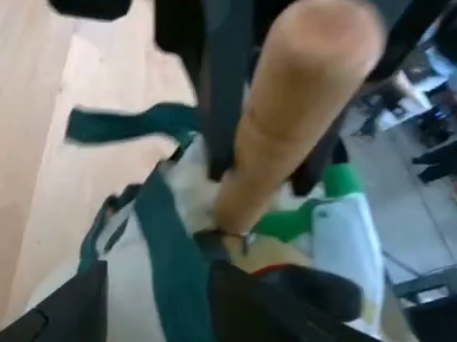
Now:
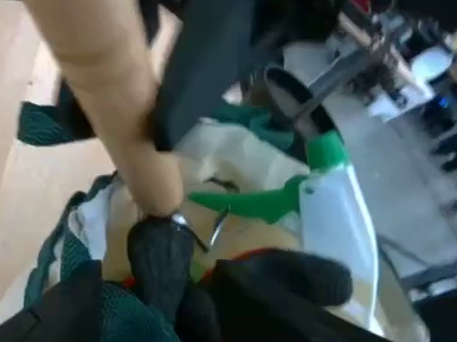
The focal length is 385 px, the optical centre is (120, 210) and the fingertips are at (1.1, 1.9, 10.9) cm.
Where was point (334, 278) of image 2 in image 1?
[347, 295]
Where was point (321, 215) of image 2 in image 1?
[333, 237]
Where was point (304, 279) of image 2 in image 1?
[319, 293]
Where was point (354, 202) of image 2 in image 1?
[364, 227]
